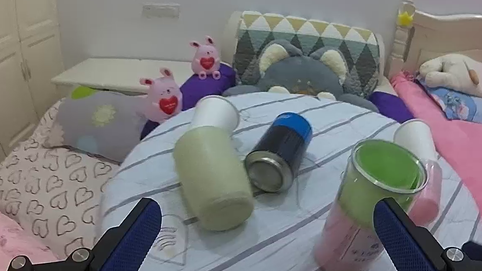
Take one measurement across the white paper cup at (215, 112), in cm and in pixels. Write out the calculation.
True size ≈ 6.7 cm
Edges: (195, 110), (239, 116)
Apparent size = √((239 - 195)² + (116 - 110)²) = 44 px
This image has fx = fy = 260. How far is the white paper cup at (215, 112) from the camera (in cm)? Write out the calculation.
Depth = focal length × true size / apparent size = 260 × 6.7 / 44 = 39.6 cm
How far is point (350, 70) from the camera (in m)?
1.080
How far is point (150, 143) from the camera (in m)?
0.380
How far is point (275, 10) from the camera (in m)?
1.208
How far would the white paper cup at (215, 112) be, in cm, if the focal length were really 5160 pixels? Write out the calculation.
Depth = focal length × true size / apparent size = 5160 × 6.7 / 44 = 785.7 cm
